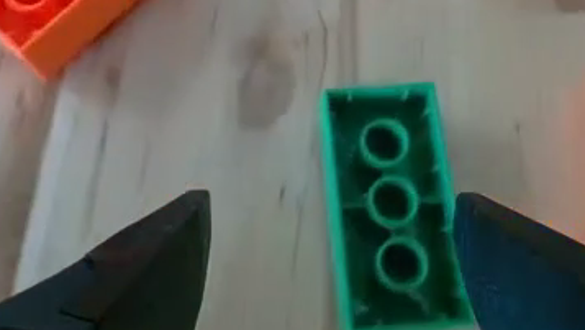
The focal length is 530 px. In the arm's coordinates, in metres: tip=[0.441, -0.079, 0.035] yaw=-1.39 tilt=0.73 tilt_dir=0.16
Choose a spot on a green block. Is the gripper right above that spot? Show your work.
Green block: pixel (390, 209)
Spot straight below the gripper: (329, 247)
Error right in the image: about 0.017 m
Error up in the image: about 0.011 m
Image right, in the arm's axes = (cos(yaw), sin(yaw)) = (cos(-1.39), sin(-1.39)) = (0.180, -0.984)
Image up, in the arm's axes = (-sin(yaw), cos(yaw)) = (0.984, 0.180)
Move = error right * image right + error up * image up = 0.017 * (0.180, -0.984) + 0.011 * (0.984, 0.180) = (0.014, -0.015) m
New position = tip + move = (0.441, -0.079) + (0.014, -0.015) = (0.455, -0.094) m
Length of the move = sqrt(0.014^2 + (-0.015)^2) = 0.021 m
Lined up (within 0.02 m)? 0.021 >= 0.02, so no
